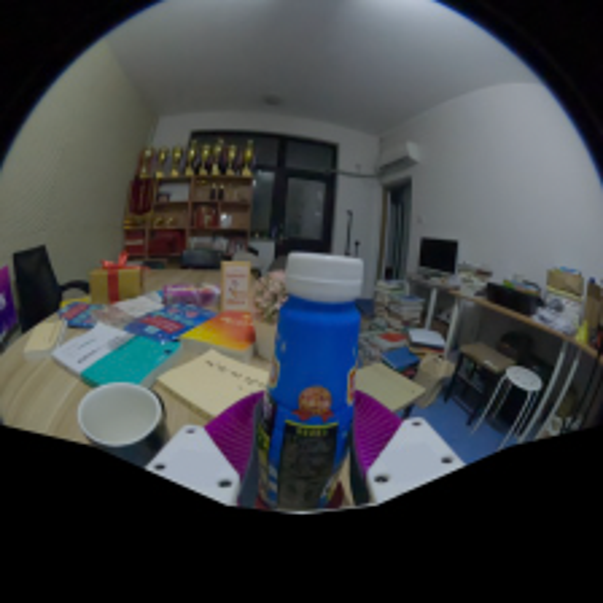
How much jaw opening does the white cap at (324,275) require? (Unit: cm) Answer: 1.9 centimetres
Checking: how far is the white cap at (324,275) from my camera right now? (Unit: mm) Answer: 94 millimetres
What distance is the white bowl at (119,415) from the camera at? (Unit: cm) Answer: 12.9 centimetres
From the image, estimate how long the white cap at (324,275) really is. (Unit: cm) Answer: 3.2 centimetres
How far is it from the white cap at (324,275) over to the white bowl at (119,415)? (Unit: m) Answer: 0.196 metres
